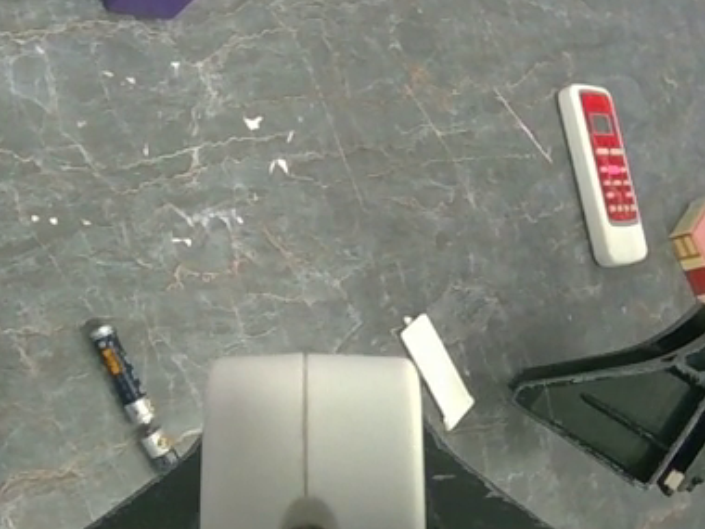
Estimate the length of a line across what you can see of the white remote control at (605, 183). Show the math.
True size ≈ 13.2 cm
Edges: (582, 86), (624, 263)
Size in the image = √((624 - 582)² + (263 - 86)²) = 182 px
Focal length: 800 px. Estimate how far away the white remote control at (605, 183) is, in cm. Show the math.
Depth = focal length · true size / size in the image = 800 · 13.2 / 182 = 58.0 cm
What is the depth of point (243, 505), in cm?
7.2
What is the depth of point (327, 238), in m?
0.410
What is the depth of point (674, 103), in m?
0.710
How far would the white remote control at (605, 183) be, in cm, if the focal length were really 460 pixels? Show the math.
Depth = focal length · true size / size in the image = 460 · 13.2 / 182 = 33.4 cm
